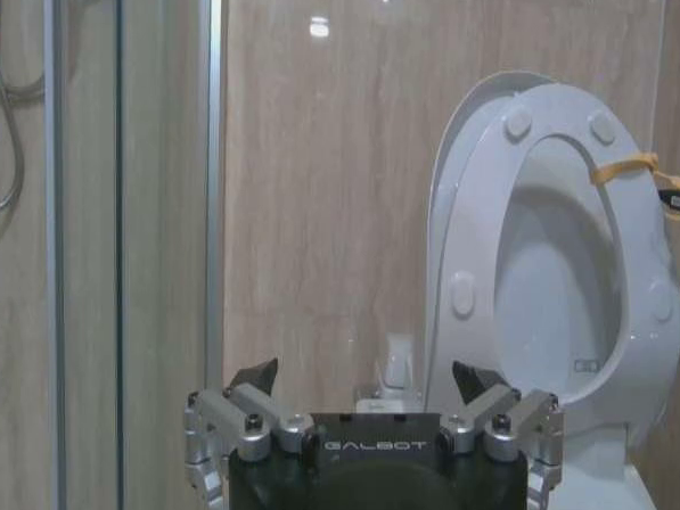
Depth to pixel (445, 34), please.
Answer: 0.865 m
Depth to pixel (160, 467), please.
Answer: 0.644 m
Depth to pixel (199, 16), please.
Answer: 0.769 m
